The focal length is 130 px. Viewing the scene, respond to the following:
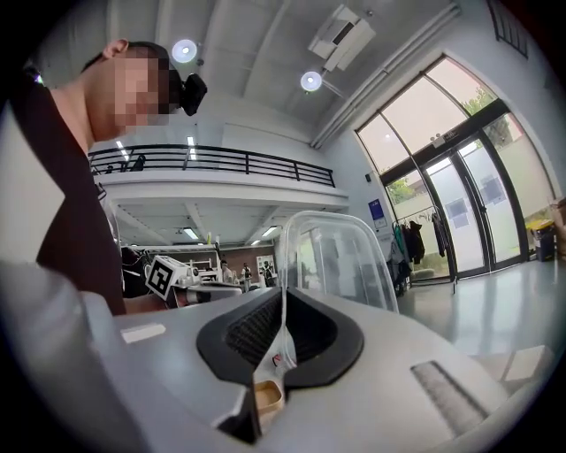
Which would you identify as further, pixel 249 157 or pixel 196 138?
pixel 196 138

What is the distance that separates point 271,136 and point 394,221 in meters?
3.922

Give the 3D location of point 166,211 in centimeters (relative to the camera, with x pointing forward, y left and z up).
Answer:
(254.8, 284.1, 28.5)

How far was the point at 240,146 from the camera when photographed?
2976 mm

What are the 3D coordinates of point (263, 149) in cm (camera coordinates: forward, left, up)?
(321.9, 59.6, 192.0)

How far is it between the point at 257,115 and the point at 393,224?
4657 mm

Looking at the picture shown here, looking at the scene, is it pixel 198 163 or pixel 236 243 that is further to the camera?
pixel 236 243

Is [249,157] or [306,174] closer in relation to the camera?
[249,157]

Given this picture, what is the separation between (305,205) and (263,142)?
214.9 cm

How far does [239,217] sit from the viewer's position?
143.81 inches

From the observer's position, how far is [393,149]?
2439mm

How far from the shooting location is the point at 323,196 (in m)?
3.127

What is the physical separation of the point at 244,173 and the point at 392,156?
346.8cm

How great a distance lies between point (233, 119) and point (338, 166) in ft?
10.928

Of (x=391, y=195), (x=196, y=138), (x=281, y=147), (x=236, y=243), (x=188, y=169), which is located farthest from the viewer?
(x=236, y=243)

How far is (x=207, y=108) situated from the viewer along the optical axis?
267.3cm

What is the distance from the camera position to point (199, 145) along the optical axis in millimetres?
2258

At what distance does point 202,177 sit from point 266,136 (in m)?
2.451

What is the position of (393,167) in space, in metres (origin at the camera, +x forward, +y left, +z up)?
(2.457, -2.511, 1.284)

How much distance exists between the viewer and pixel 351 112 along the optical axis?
2814 mm

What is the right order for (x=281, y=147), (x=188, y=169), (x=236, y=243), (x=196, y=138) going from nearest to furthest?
1. (x=188, y=169)
2. (x=281, y=147)
3. (x=196, y=138)
4. (x=236, y=243)

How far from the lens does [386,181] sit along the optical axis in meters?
2.684

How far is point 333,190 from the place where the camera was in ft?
10.721
